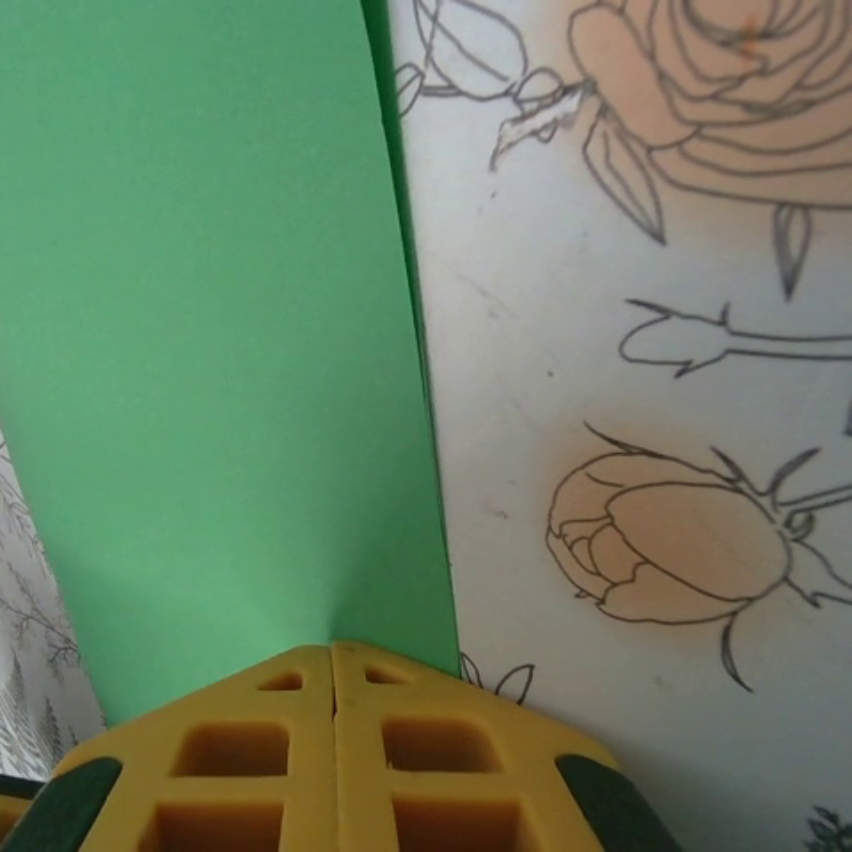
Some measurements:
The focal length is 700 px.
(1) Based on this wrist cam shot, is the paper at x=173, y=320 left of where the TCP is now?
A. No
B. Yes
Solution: B.
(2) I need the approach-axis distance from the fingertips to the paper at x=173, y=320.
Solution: 1.9 centimetres
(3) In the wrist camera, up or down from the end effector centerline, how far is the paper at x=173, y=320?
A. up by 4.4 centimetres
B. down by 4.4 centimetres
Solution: A.
